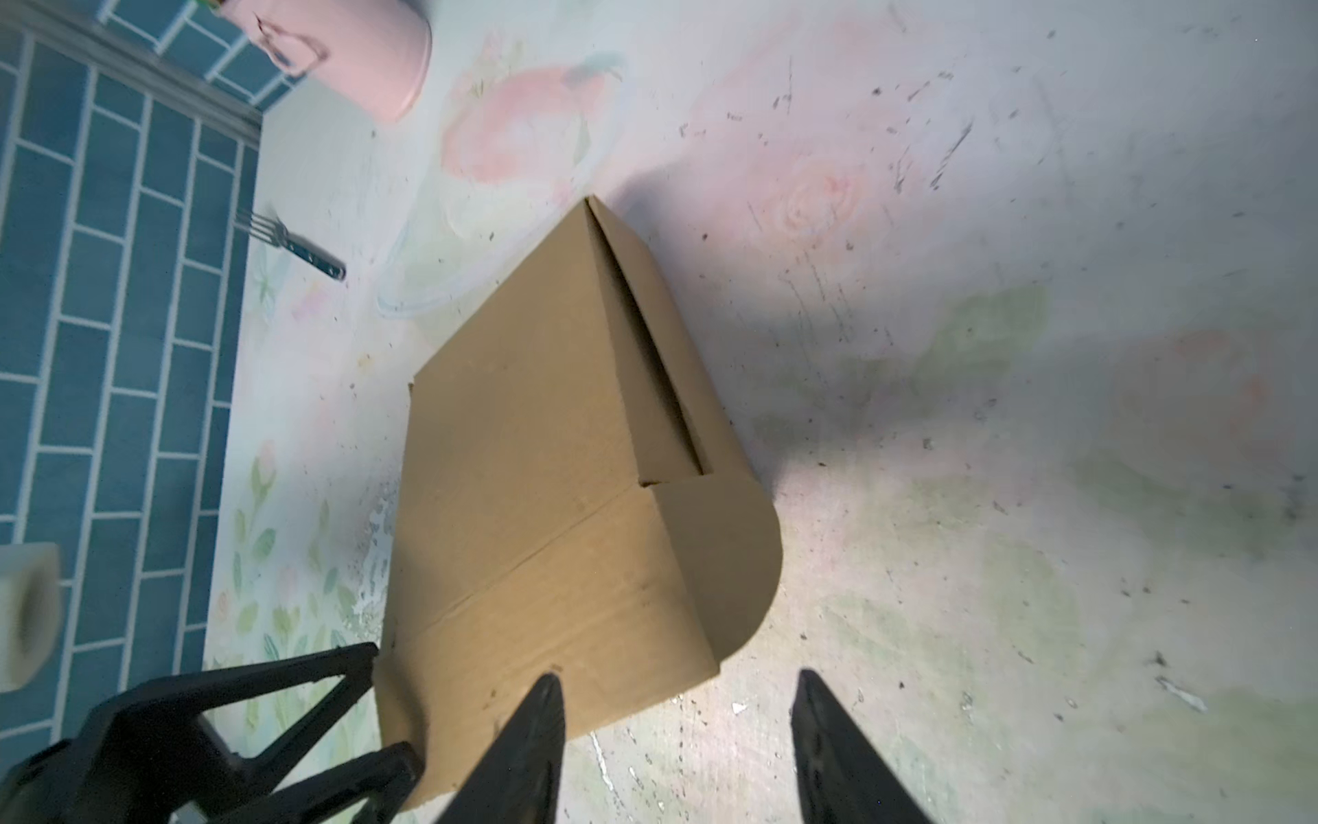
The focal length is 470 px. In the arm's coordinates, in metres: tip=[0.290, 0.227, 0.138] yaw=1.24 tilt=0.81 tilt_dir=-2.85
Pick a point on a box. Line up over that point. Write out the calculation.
Box: at (587, 542)
Where the gripper would land: (709, 669)
Gap right in the image ≈ -0.042 m
Gap up in the image ≈ 0.026 m
Image right, in the arm's axes = (cos(yaw), sin(yaw)) = (cos(1.24), sin(1.24)) = (0.325, 0.946)
Image up, in the arm's axes = (-sin(yaw), cos(yaw)) = (-0.946, 0.325)
Move = gap right × image right + gap up × image up = -0.042 × (0.325, 0.946) + 0.026 × (-0.946, 0.325) = (-0.038, -0.031) m
New position = tip + move = (0.290, 0.227) + (-0.038, -0.031) = (0.252, 0.196) m
Distance to move = √((-0.038)² + (-0.031)²) = 0.049 m
Lined up to begin with (within 0.02 m)? 0.049 ≥ 0.02, so no
